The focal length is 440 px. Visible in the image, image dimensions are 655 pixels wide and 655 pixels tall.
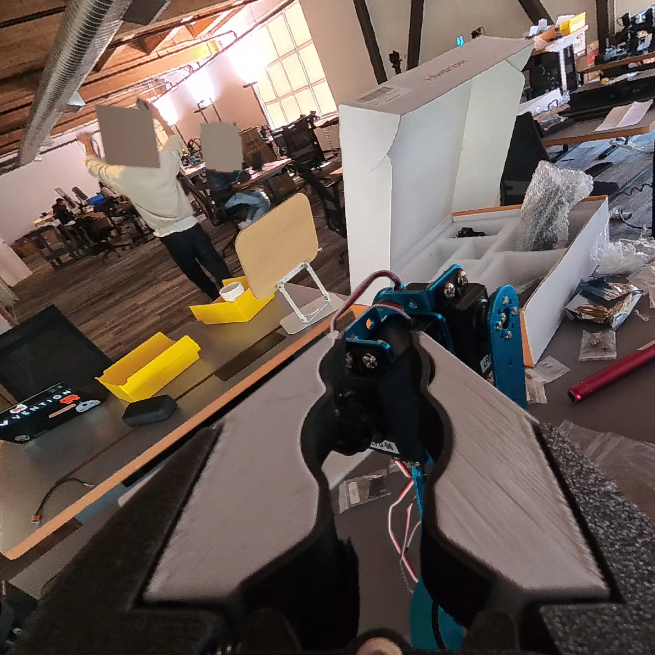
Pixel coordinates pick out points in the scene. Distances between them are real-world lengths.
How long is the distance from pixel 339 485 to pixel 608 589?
47.3cm

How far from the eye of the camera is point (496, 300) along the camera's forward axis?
15.4 cm

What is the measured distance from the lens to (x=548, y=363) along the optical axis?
52.6 centimetres

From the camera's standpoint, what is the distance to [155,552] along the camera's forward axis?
69 millimetres

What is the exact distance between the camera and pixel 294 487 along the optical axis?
0.08m

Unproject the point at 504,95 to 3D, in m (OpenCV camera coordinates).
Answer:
(0.283, -0.355, 0.699)

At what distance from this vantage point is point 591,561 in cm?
5.9

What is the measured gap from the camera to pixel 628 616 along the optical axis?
0.167 ft

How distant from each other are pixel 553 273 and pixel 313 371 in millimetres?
532

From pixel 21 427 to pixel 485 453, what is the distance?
1.88 metres

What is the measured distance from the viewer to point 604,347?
0.51 m

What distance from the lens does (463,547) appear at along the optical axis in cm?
6.3

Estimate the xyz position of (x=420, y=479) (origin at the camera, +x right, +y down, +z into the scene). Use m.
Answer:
(0.046, 0.072, 0.198)

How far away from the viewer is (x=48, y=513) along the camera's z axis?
48.75 inches

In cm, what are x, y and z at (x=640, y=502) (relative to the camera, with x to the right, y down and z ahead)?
(27.1, 15.0, 33.2)
